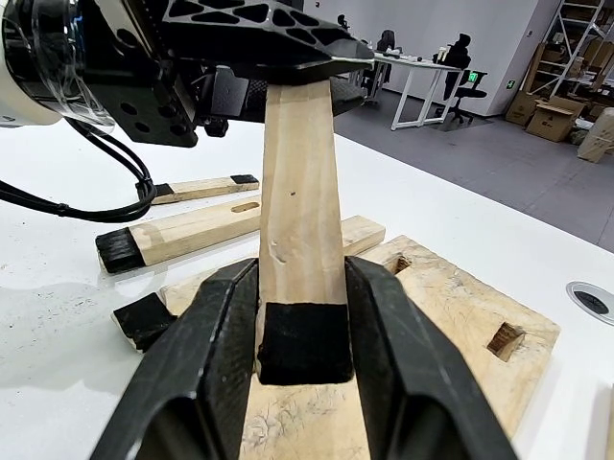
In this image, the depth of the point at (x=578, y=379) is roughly 8.3 in.
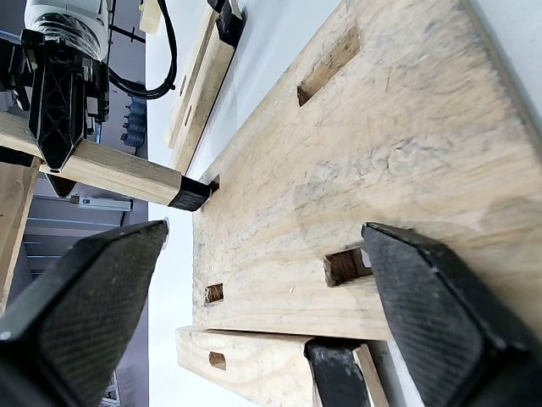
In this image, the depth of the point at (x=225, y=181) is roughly 8.4 in.
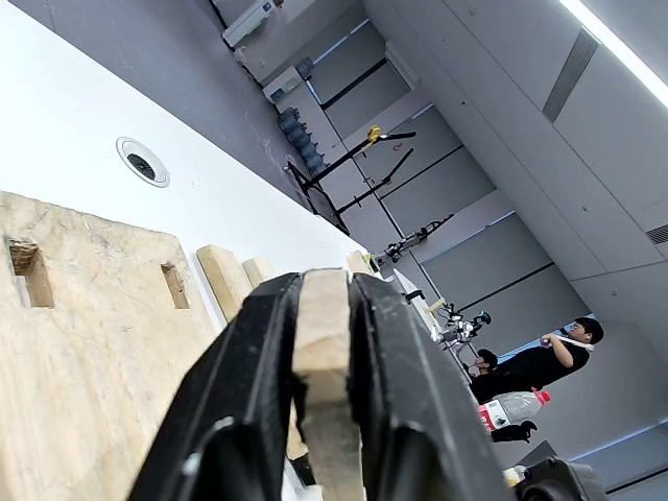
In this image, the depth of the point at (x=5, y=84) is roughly 8.9 in.
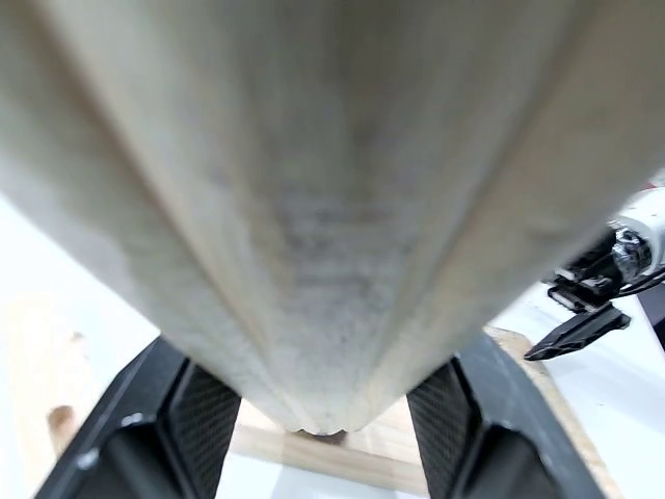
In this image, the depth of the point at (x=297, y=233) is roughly 1.6 in.
